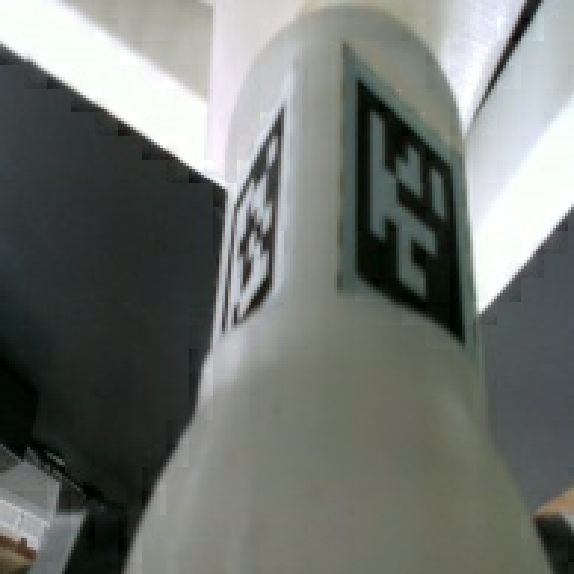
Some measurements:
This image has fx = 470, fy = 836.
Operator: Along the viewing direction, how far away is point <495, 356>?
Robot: 244 millimetres.
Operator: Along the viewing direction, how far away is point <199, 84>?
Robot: 152 millimetres.
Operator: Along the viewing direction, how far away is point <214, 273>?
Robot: 248 millimetres.
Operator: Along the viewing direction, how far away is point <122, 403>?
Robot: 338 millimetres.
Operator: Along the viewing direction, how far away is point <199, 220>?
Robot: 229 millimetres.
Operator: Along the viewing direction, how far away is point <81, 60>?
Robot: 152 millimetres.
